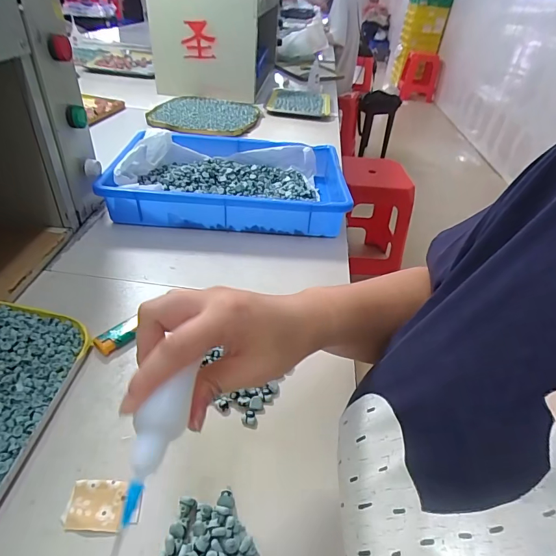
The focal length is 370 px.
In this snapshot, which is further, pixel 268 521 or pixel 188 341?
pixel 268 521

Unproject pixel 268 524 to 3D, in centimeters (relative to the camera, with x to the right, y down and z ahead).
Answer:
(-0.7, 17.7, 26.8)

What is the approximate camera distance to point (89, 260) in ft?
1.59

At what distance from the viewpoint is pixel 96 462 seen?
0.29 m

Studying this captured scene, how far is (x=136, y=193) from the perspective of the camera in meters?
0.51

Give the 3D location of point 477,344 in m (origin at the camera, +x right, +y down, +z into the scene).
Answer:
(0.110, 0.037, 0.205)

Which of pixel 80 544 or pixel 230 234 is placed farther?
pixel 230 234

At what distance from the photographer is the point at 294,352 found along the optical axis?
245 millimetres

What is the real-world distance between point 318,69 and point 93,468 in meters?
1.51

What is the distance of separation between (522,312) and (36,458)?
0.35m

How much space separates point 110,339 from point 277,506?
22.0cm

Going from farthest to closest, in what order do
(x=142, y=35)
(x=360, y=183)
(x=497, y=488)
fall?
(x=142, y=35) → (x=360, y=183) → (x=497, y=488)

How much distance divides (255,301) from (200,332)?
0.134 feet

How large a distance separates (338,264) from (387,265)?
3.917 feet

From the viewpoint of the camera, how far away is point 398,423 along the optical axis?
216 millimetres

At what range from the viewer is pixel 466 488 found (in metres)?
0.18

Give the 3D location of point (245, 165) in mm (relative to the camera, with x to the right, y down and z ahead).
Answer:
(-60, -210, 701)

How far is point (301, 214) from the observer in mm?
534

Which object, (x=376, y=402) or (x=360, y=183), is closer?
(x=376, y=402)

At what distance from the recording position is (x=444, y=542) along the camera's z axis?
0.551ft

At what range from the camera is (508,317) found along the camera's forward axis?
0.20 meters

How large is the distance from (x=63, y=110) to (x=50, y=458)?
1.373ft

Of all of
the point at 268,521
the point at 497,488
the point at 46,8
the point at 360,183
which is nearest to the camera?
the point at 497,488
